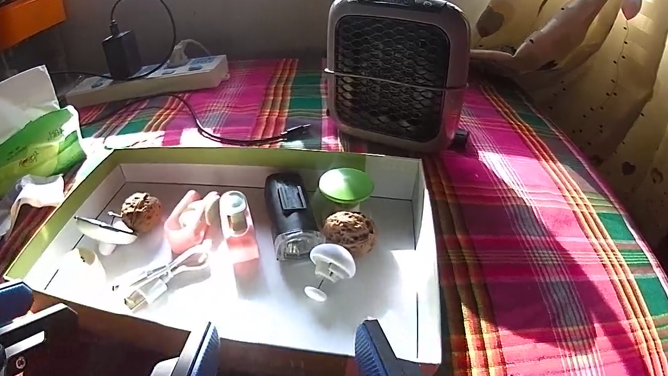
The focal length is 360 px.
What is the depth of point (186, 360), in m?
0.096
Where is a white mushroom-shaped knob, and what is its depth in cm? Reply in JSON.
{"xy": [332, 262], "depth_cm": 18.8}
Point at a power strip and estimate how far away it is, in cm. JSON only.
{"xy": [151, 78], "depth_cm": 44.2}
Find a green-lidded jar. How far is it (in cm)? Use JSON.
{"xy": [344, 190], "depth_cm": 21.2}
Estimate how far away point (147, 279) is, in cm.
21.2
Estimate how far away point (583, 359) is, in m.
0.145
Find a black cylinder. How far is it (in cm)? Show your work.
Position in the image: (291, 217)
Endpoints: (270, 220), (312, 211)
Span in the image = sqrt((312 - 270)^2 + (220 - 211)^2) = 43 px
True span: about 2.5 cm
Depth = focal length * true span / span in the image = 360 * 2.5 / 43 = 20.9 cm
